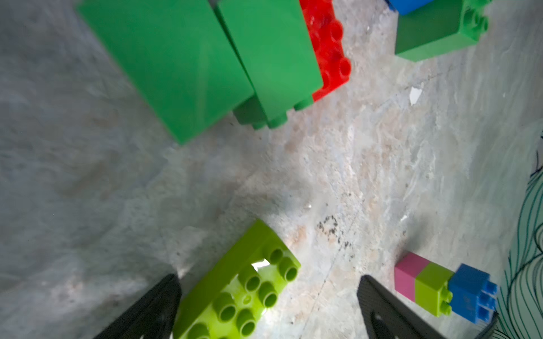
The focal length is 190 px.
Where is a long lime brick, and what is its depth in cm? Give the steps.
Location: (243, 288)
Edges: (209, 271), (260, 318)
Apparent size = √((260 - 209)² + (318 - 271)²) = 69 px
True size ≈ 3.6 cm
Depth = focal length × true size / apparent size = 190 × 3.6 / 69 = 9.9 cm
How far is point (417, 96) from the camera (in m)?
0.175
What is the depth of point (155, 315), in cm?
7.7
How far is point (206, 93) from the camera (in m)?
0.061
